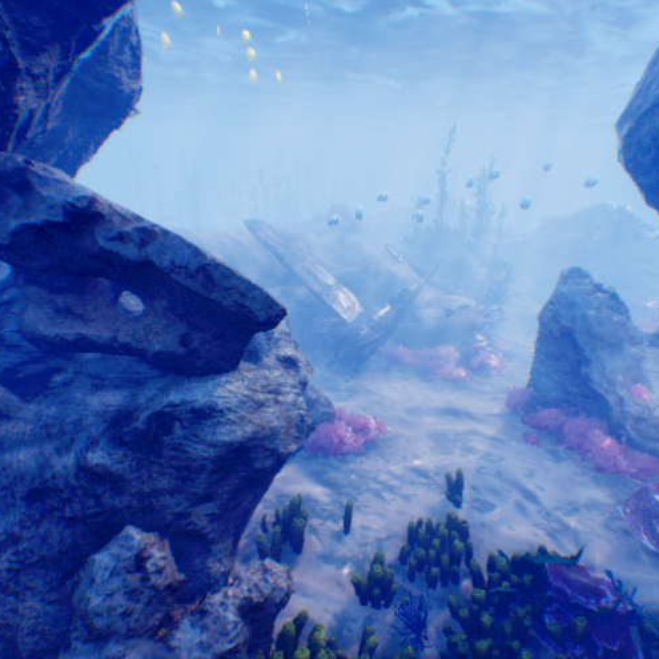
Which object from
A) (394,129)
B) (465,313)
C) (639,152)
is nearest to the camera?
(639,152)

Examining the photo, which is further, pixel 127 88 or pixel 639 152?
pixel 639 152

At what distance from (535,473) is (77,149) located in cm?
1056

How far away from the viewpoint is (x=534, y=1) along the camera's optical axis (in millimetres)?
17189

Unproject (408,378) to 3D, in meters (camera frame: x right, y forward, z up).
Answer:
(2.75, 14.42, -1.71)

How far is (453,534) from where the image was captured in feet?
21.0

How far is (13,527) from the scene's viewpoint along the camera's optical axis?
4468 millimetres

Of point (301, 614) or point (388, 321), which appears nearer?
point (301, 614)

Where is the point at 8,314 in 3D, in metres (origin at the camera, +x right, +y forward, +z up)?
(-4.53, 6.52, 0.20)

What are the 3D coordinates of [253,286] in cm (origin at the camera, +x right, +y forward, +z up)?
(-87, 514, 50)

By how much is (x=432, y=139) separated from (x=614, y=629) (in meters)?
72.6

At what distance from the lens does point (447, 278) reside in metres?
25.3

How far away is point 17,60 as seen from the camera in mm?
4630

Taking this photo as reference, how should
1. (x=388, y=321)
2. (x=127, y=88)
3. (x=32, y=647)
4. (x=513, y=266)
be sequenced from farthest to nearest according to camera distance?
(x=513, y=266)
(x=388, y=321)
(x=127, y=88)
(x=32, y=647)

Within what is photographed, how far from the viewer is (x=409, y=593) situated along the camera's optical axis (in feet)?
19.7

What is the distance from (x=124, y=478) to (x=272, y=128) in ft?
215

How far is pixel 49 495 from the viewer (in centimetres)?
460

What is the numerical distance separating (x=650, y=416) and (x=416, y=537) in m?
5.57

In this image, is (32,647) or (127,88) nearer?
(32,647)

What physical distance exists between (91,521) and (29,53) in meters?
4.94

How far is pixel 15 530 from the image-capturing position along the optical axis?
14.6ft

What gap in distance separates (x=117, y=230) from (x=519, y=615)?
21.7ft

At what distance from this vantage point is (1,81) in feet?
15.0
